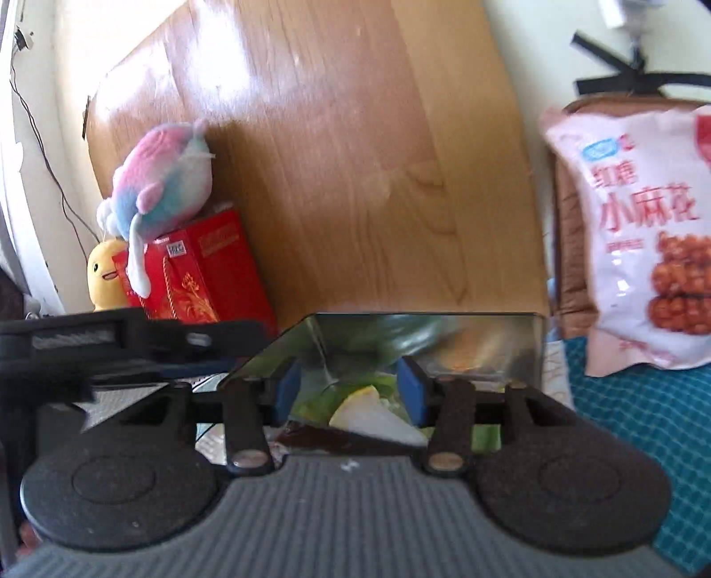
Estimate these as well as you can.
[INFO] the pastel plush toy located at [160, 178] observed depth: 0.305 meters
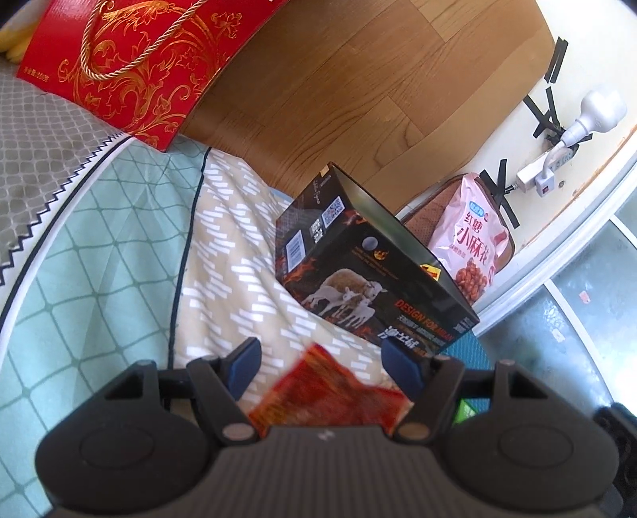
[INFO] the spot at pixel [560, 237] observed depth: 0.586 meters
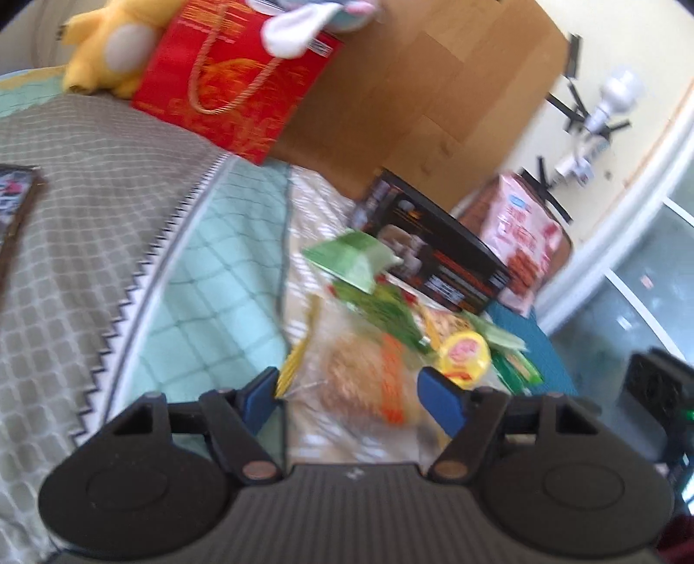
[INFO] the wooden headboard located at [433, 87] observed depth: 0.419 meters
